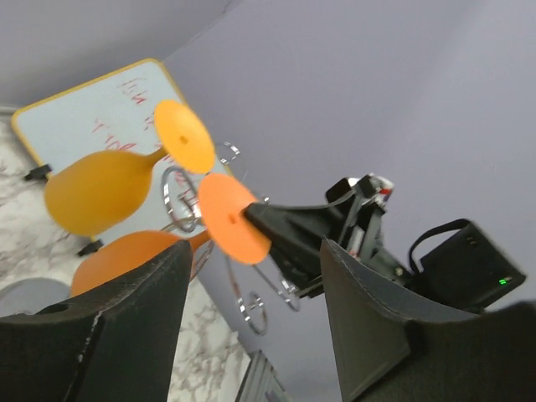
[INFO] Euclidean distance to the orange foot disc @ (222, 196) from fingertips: 0.111 metres
